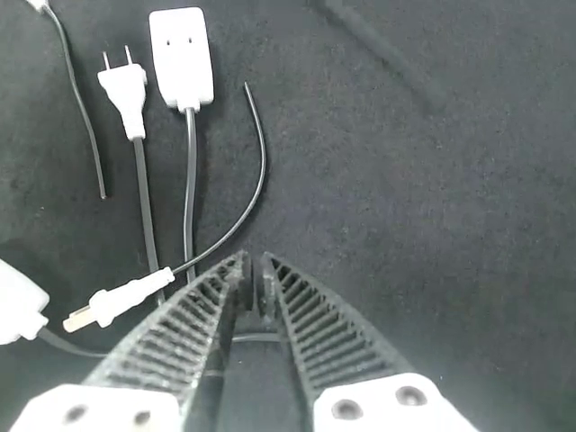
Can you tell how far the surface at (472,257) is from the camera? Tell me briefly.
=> From where the picture was taken, the surface at (472,257) is about 0.219 m away.
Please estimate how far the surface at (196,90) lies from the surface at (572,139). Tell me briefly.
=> The surface at (196,90) and the surface at (572,139) sit about 0.215 m from each other.
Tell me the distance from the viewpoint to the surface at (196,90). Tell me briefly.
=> The surface at (196,90) lies at roughly 0.217 m from the camera.
